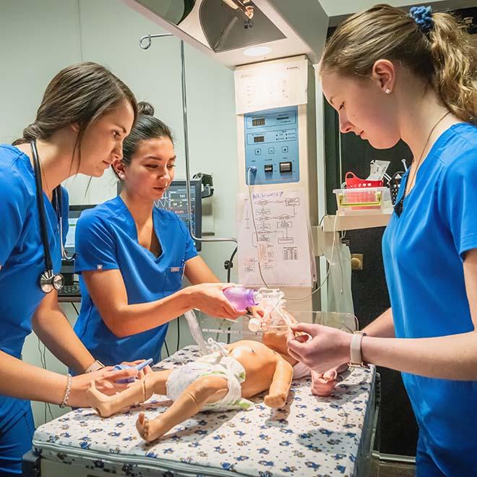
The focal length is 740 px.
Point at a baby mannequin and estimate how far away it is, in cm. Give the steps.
Pixel: (208, 384)
Opposite edges: (100, 413), (295, 361)
Size in the image = √((295 - 100)² + (413 - 361)²) = 202 px
Actual size ≈ 44.7 cm
Distance = focal length · actual size / size in the image = 740 · 44.7 / 202 = 163.8 cm
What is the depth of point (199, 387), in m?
1.568
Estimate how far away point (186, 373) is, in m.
1.638
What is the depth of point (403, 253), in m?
1.432
